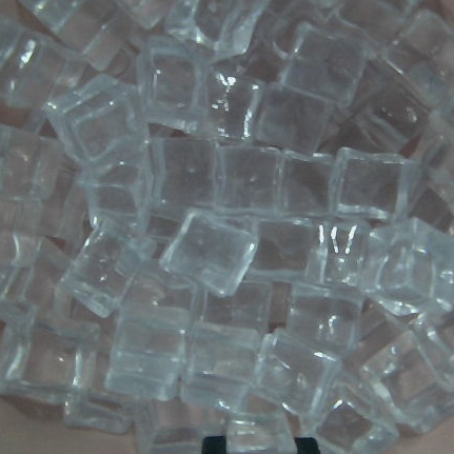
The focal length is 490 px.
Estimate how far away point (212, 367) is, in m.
0.158
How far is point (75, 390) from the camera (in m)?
0.157
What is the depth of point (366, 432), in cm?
16.0
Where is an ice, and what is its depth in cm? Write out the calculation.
Pixel: (20, 66)
Edge pixels: (9, 105), (43, 35)
Span in pixels = sqrt((43 - 9)^2 + (105 - 35)^2) = 78 px
Real span ≈ 2.4 cm
Depth = focal length * real span / span in pixels = 490 * 2.4 / 78 = 15.1 cm
